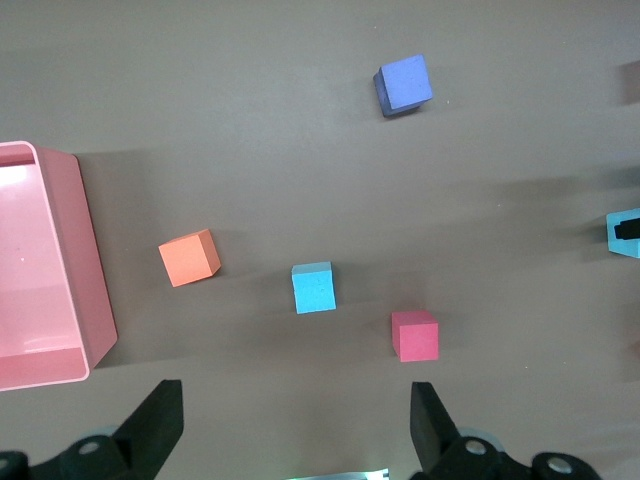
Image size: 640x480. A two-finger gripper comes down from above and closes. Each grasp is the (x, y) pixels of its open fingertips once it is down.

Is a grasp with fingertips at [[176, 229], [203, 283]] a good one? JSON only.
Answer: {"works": true}

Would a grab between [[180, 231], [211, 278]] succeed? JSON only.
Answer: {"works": true}

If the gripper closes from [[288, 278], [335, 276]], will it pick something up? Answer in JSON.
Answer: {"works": true}

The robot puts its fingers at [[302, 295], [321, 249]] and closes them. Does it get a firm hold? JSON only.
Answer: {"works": false, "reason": "finger_hits_object"}

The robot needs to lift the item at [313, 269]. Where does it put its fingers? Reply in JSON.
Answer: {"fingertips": [[288, 288], [339, 282]]}

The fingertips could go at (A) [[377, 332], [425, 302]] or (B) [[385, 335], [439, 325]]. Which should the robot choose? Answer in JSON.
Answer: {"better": "B", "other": "slips"}

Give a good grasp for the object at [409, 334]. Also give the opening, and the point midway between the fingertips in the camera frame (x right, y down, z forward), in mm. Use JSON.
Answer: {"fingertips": [[392, 351], [438, 319]], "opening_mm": 89, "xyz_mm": [146, 144, 612]}

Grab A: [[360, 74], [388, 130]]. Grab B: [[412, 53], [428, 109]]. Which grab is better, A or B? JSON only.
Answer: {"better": "B", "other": "slips"}

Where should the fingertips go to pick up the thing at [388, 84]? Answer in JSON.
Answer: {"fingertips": [[395, 55], [411, 117]]}

